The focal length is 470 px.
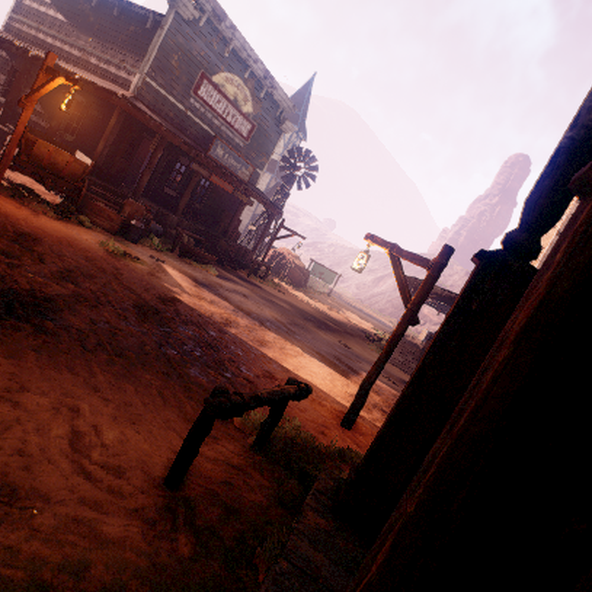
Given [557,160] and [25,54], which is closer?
[557,160]

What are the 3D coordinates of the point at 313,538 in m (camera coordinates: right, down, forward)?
(0.08, 1.15, 2.16)

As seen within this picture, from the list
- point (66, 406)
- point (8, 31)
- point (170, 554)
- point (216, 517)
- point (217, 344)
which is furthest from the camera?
point (8, 31)

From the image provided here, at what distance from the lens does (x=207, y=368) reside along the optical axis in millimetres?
6971

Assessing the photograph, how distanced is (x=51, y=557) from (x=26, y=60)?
62.8 feet

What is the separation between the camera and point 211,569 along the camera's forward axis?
10.2 ft

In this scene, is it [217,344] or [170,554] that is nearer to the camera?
[170,554]

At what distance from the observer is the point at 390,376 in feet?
51.8

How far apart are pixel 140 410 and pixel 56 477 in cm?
150

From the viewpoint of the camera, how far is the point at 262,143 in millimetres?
25276

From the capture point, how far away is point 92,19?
61.0ft

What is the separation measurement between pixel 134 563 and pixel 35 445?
121 centimetres

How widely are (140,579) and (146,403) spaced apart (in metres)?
2.37

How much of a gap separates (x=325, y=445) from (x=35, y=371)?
3706 millimetres

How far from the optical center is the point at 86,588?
2.51m

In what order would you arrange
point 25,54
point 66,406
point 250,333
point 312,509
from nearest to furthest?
point 312,509
point 66,406
point 250,333
point 25,54

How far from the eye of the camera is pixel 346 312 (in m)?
35.5

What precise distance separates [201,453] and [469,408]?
12.9 feet

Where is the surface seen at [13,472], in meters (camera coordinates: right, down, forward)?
(-1.84, 1.16, 3.07)

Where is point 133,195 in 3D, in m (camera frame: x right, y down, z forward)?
(-5.95, -3.64, 17.46)

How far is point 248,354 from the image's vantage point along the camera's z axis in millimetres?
8884

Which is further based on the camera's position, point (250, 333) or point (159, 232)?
point (159, 232)

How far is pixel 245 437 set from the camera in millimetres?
5334
